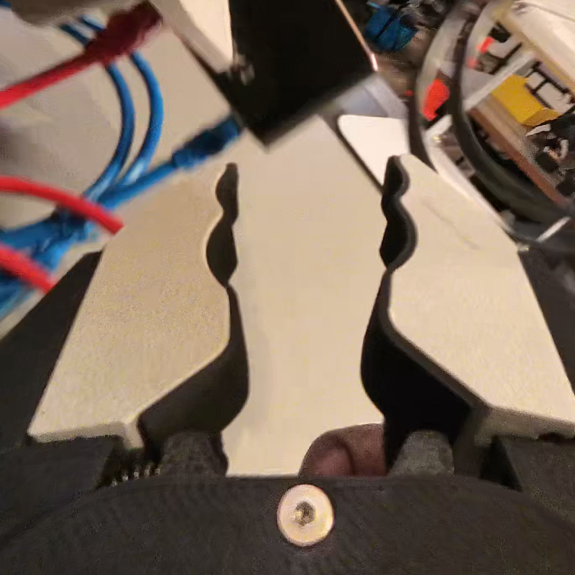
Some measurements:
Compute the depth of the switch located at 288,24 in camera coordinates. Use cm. The camera is 13.5cm from the switch located at 288,24.
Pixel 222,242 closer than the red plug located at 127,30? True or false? true
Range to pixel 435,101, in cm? Its depth is about 245.8cm.
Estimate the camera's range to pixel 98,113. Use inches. Roughly 9.6in.
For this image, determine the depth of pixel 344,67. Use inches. It's 5.5in away.
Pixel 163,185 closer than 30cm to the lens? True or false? true
